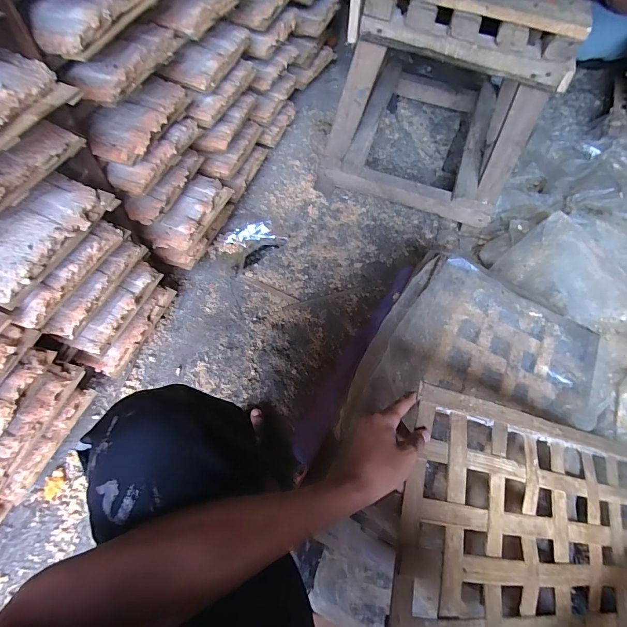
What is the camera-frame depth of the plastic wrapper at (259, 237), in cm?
108.6
